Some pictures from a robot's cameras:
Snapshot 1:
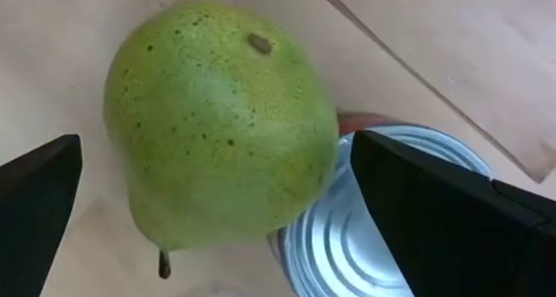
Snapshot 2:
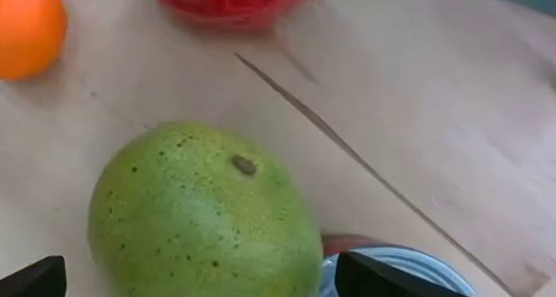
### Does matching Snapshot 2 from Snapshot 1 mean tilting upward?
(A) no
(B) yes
(B)

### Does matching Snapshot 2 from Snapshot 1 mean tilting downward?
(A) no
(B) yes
(A)

